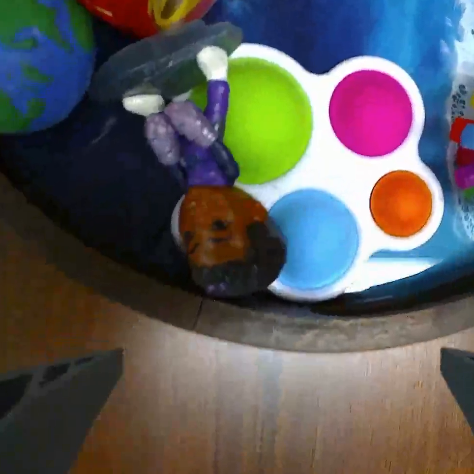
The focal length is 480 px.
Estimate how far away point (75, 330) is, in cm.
23.3
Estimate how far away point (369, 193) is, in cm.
23.4
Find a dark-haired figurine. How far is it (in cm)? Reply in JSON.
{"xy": [235, 247], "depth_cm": 17.8}
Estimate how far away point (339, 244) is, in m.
0.228
